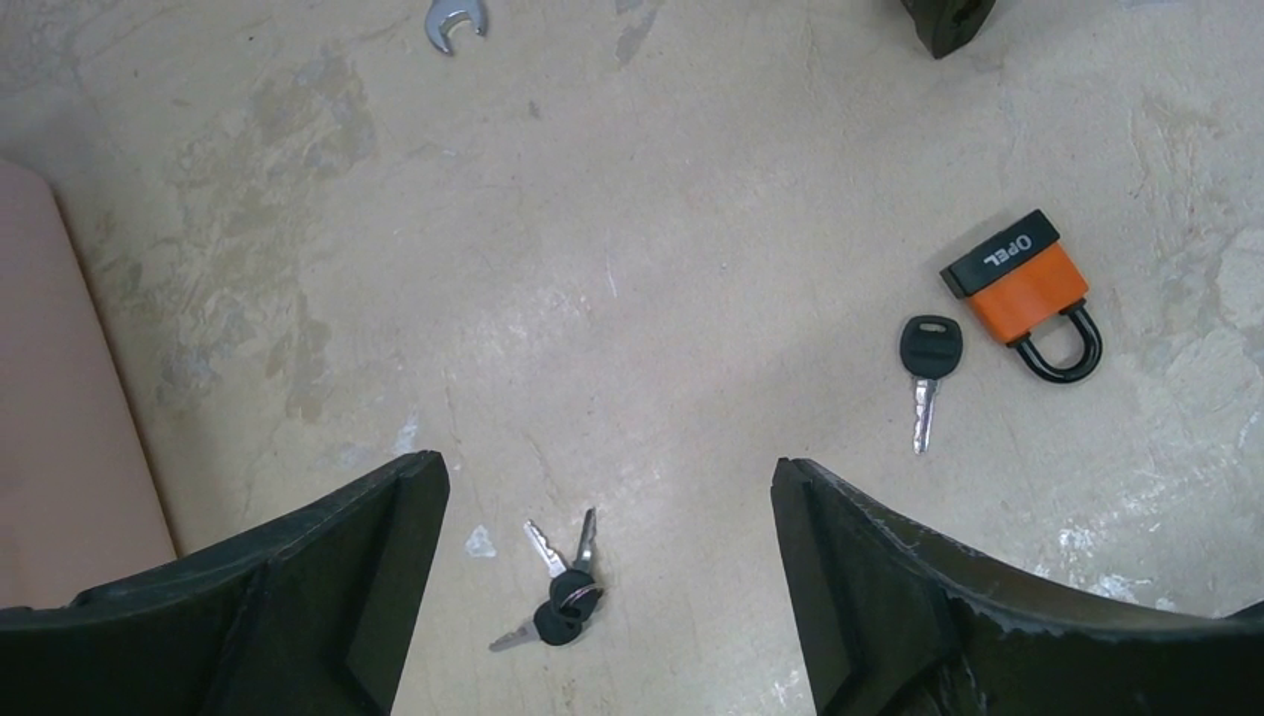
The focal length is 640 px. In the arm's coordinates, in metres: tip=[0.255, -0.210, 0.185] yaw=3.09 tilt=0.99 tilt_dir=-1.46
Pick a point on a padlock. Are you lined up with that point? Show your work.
Padlock: pixel (1020, 284)
Going straight down, the gripper lands at: (705, 457)
Gap right in the picture ~ 0.138 m
Gap up in the picture ~ 0.073 m
Picture right, in the arm's axes = (cos(yaw), sin(yaw)) = (cos(3.09), sin(3.09)) = (-0.999, 0.052)
Picture up, in the arm's axes = (-sin(yaw), cos(yaw)) = (-0.052, -0.999)
Move = gap right * picture right + gap up * picture up = 0.138 * (-0.999, 0.052) + 0.073 * (-0.052, -0.999) = (-0.142, -0.066) m
Goal = tip + move = (0.255, -0.210) + (-0.142, -0.066) = (0.113, -0.276) m
Length of the move = sqrt((-0.142)**2 + (-0.066)**2) = 0.157 m
Lined up (within 0.02 m)? 0.157 >= 0.02, so no
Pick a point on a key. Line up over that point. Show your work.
Key: pixel (932, 343)
Going straight down, the gripper lands at: (705, 457)
Gap right in the picture ~ 0.105 m
Gap up in the picture ~ 0.052 m
Picture right, in the arm's axes = (cos(yaw), sin(yaw)) = (cos(3.09), sin(3.09)) = (-0.999, 0.052)
Picture up, in the arm's axes = (-sin(yaw), cos(yaw)) = (-0.052, -0.999)
Move = gap right * picture right + gap up * picture up = 0.105 * (-0.999, 0.052) + 0.052 * (-0.052, -0.999) = (-0.108, -0.046) m
Goal = tip + move = (0.255, -0.210) + (-0.108, -0.046) = (0.147, -0.256) m
Length of the move = sqrt((-0.108)**2 + (-0.046)**2) = 0.117 m
Lined up to begin with (within 0.02 m)? 0.117 >= 0.02, so no
